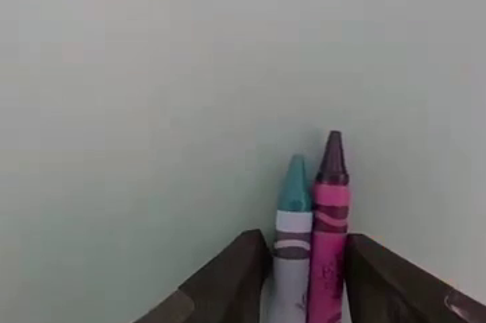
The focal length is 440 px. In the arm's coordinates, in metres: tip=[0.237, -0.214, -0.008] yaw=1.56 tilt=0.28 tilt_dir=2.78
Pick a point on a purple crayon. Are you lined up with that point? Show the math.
Purple crayon: pixel (323, 285)
Spot straight below the gripper: (299, 256)
Error right in the picture ~ 0.004 m
Error up in the picture ~ -0.005 m
Picture right, in the arm's axes = (cos(yaw), sin(yaw)) = (cos(1.56), sin(1.56)) = (0.011, 1.000)
Picture up, in the arm's axes = (-sin(yaw), cos(yaw)) = (-1.000, 0.011)
Move = error right * picture right + error up * picture up = 0.004 * (0.011, 1.000) + (-0.005) * (-1.000, 0.011) = (0.005, 0.004) m
Goal = tip + move = (0.237, -0.214) + (0.005, 0.004) = (0.242, -0.210) m
Distance to move = sqrt(0.005**2 + 0.004**2) = 0.006 m
Lined up (within 0.02 m)? 0.006 < 0.02, so yes
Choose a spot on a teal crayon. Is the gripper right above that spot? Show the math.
Teal crayon: pixel (292, 272)
Spot straight below the gripper: (299, 256)
Error right in the picture ~ -0.003 m
Error up in the picture ~ -0.001 m
Picture right, in the arm's axes = (cos(yaw), sin(yaw)) = (cos(1.56), sin(1.56)) = (0.011, 1.000)
Picture up, in the arm's axes = (-sin(yaw), cos(yaw)) = (-1.000, 0.011)
Move = error right * picture right + error up * picture up = -0.003 * (0.011, 1.000) + (-0.001) * (-1.000, 0.011) = (0.001, -0.003) m
Goal = tip + move = (0.237, -0.214) + (0.001, -0.003) = (0.238, -0.217) m
Distance to move = sqrt(0.001**2 + (-0.003)**2) = 0.003 m
Lined up (within 0.02 m)? 0.003 < 0.02, so yes
